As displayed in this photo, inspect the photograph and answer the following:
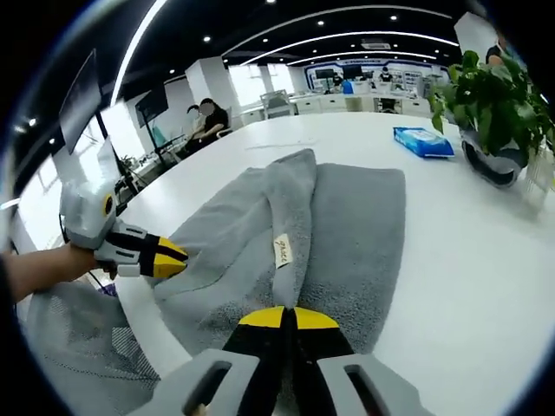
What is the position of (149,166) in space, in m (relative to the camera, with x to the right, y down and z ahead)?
(-1.599, -0.648, 1.654)

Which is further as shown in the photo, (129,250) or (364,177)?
(364,177)

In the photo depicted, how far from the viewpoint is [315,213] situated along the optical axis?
22.7 cm

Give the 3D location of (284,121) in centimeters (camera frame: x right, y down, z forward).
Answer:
(-0.2, -56.2, 92.0)

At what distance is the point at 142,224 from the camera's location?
37.6 cm

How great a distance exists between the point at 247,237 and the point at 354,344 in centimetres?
15.9

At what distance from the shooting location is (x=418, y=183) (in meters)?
0.246

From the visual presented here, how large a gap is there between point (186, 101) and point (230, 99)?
1257 mm

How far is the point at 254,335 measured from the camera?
7.4 centimetres

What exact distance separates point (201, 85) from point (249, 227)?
4444mm

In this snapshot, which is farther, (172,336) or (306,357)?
(172,336)

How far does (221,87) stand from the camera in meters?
3.180

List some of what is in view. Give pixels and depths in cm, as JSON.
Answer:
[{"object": "label", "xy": [283, 250], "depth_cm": 17.4}]

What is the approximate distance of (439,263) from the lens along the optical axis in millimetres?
138

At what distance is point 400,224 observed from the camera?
190 millimetres

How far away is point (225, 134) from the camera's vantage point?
2064mm

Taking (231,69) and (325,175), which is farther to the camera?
(231,69)

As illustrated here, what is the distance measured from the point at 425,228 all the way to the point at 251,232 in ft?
0.709
